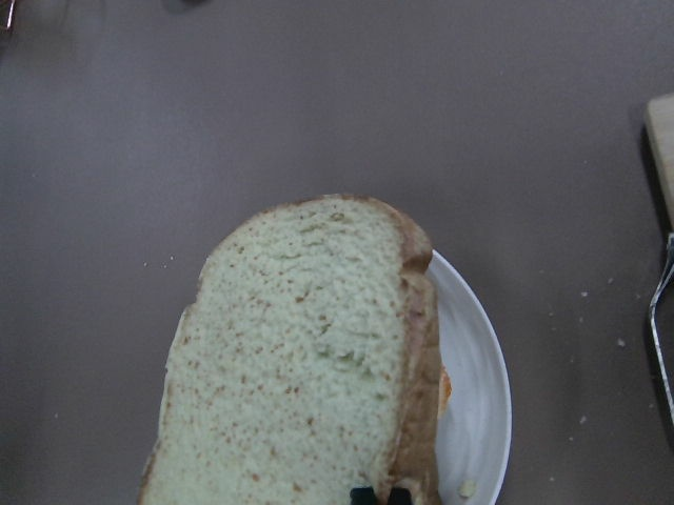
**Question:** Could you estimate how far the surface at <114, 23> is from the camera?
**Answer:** It's roughly 44.6cm from the lens.

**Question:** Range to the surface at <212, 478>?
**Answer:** Roughly 16.5cm.

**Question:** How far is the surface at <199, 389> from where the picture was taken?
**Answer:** The surface at <199, 389> sits about 17.6cm away.

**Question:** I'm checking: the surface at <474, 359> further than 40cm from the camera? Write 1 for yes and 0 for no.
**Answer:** 0

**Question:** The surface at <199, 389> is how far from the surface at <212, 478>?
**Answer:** 3.0cm

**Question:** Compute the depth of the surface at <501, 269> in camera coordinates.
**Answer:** 25.2cm.

